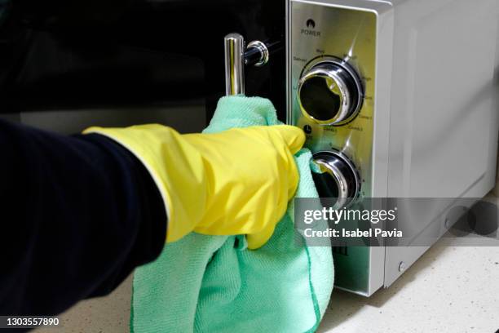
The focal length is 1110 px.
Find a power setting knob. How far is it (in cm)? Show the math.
Position in the image: (330, 92)
Edges: (314, 64), (347, 122)
Apparent span = √((347 − 314)² + (122 − 64)²) = 67 px
Physical span ≈ 5.4 cm
Distance = focal length × physical span / apparent span = 1110 × 5.4 / 67 = 89.5 cm
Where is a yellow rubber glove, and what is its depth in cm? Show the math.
Position in the image: (218, 176)
Edges: (84, 132), (294, 191)
Apparent span = √((294 − 84)² + (191 − 132)²) = 218 px
Physical span ≈ 16.5 cm
Distance = focal length × physical span / apparent span = 1110 × 16.5 / 218 = 84.0 cm
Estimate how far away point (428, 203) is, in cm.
100.6
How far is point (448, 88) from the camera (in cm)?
98.5
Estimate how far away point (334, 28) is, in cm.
89.0
